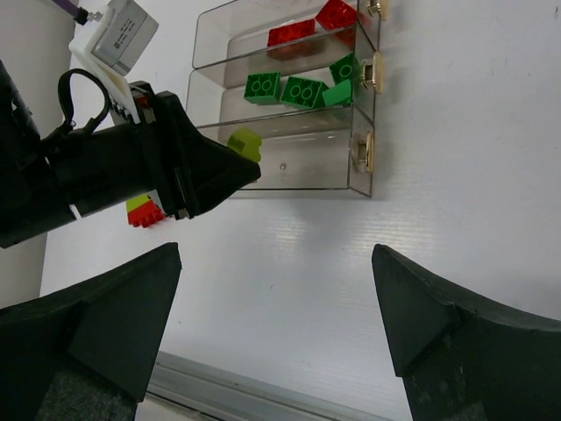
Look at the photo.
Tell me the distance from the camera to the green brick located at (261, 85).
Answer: About 0.425m.
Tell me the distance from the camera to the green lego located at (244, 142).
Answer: About 0.316m.
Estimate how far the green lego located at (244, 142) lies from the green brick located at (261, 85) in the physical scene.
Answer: About 0.143m.
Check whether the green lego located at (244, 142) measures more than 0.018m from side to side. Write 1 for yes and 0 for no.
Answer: 1
